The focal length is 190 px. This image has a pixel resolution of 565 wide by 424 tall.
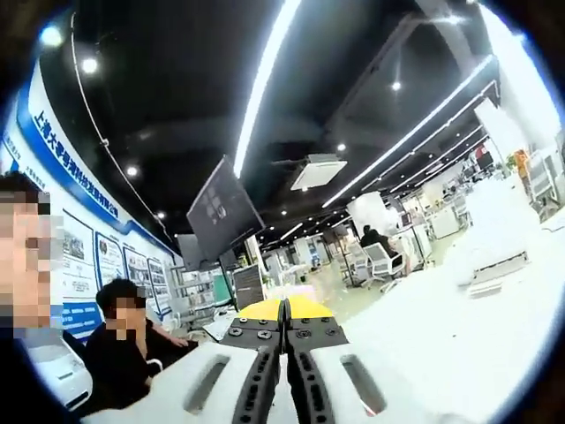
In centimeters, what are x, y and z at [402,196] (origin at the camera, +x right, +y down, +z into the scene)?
(426.3, -65.5, 568.8)

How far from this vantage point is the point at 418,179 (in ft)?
17.115

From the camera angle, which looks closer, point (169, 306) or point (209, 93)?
point (209, 93)

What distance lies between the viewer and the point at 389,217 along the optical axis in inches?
222.65

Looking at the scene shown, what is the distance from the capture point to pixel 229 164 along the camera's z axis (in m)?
0.737

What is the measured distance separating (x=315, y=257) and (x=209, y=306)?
13.733 ft

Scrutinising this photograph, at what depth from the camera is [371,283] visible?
11.878 feet

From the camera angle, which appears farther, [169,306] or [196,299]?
[196,299]

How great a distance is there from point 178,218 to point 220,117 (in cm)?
285.8

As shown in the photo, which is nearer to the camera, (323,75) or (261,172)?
(323,75)

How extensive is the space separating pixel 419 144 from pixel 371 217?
2.904 m

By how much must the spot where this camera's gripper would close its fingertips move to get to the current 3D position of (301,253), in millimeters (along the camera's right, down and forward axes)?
(513, 1053, 5169)

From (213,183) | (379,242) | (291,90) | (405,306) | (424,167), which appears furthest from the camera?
(424,167)

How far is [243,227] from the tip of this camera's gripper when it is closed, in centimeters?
67.3

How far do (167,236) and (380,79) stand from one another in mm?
5950

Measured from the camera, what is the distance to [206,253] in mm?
1073

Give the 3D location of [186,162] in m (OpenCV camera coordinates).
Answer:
(-1.494, -0.815, 2.523)

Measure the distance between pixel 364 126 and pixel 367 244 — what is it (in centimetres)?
211.6

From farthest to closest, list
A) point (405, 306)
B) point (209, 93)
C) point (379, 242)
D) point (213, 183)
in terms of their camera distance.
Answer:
point (379, 242) > point (209, 93) > point (213, 183) > point (405, 306)

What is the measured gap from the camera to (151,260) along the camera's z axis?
2998 millimetres

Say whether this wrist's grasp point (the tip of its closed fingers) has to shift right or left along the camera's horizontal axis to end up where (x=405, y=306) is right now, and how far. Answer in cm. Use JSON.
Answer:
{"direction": "right", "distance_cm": 47.9}

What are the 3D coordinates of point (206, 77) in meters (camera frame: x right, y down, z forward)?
(-0.820, -1.462, 1.451)

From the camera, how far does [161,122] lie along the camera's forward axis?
171.1 centimetres

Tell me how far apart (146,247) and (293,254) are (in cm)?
391.6

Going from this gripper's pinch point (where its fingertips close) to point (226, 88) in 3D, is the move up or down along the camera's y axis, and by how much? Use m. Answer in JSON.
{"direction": "up", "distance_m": 1.479}

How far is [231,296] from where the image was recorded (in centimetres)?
146.9

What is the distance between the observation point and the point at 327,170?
11.282 feet
